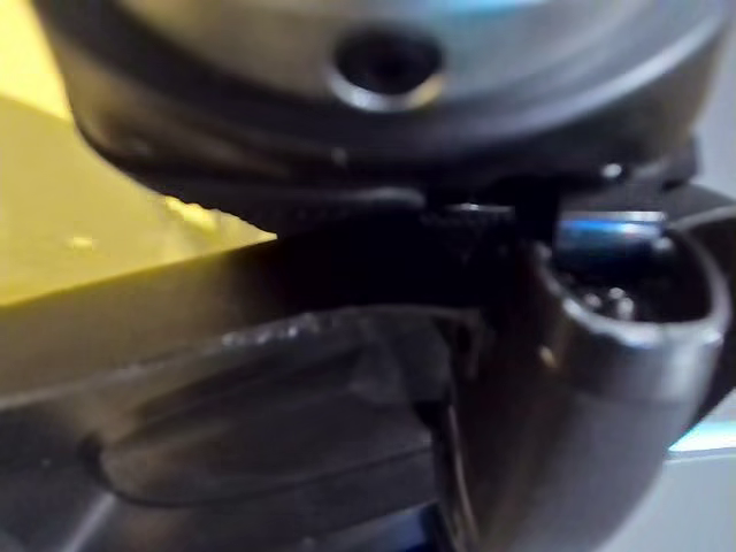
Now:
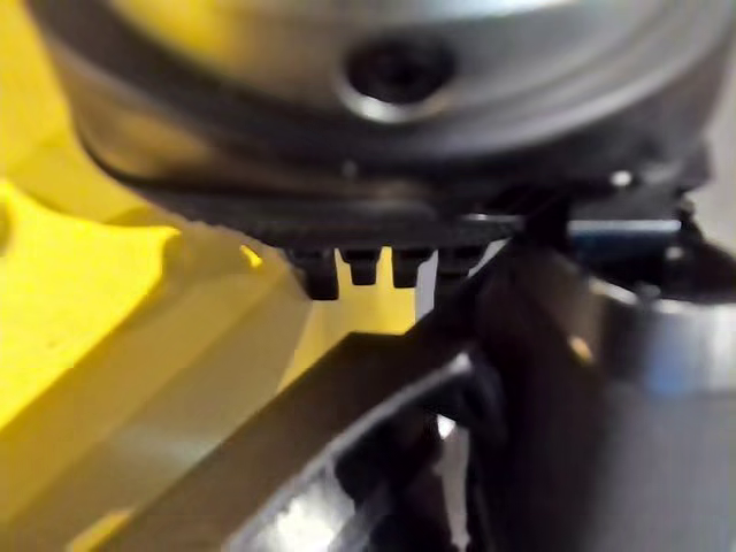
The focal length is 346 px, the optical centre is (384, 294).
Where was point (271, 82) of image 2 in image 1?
moved
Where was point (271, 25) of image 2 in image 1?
moved
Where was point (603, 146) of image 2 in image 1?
on the gripper
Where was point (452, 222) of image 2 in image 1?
on the gripper
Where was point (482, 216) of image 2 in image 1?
on the gripper
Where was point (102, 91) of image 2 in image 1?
moved
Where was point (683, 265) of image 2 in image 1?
on the gripper
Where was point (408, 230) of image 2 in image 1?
on the gripper
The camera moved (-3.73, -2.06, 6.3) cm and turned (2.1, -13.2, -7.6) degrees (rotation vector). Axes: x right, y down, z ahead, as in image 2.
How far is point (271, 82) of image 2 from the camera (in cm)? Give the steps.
In image 1: it moved, so can't triangulate
Depth ~ 4.5 cm
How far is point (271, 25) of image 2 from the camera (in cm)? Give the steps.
In image 1: it moved, so can't triangulate
Depth ~ 4.1 cm
